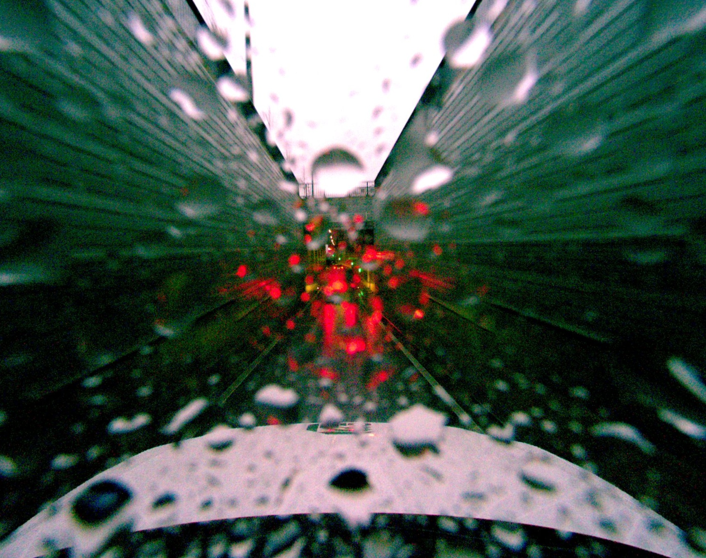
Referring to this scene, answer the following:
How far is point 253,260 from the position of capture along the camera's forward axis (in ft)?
34.7

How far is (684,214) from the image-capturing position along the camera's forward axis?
307 centimetres

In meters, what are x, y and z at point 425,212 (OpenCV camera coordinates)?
(2.04, -1.89, 11.50)

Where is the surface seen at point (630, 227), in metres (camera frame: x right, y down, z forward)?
(2.45, -0.45, 3.63)

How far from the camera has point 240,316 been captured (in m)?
9.01

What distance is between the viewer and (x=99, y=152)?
3.66 metres

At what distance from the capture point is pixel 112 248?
3864 mm

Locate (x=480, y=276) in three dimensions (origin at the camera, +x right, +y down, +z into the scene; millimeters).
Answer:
(2300, -46, 7322)

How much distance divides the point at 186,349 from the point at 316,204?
22431 mm

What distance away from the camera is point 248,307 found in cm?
988

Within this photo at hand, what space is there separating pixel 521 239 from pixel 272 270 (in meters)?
9.67

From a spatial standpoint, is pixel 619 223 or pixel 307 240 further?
pixel 307 240

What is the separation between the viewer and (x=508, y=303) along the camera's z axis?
6.15m

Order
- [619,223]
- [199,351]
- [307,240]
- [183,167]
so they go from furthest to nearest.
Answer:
1. [307,240]
2. [199,351]
3. [183,167]
4. [619,223]

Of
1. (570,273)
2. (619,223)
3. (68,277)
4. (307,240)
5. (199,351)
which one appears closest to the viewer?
(68,277)

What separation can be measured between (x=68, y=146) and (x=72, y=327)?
5.03 feet

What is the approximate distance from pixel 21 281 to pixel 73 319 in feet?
2.21

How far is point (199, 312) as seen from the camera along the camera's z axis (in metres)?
6.21

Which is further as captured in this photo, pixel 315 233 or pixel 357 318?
pixel 315 233

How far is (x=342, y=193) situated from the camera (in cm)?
2729

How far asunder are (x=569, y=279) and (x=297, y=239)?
19.0 meters

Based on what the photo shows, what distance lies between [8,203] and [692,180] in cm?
485

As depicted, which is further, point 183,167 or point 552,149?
point 183,167
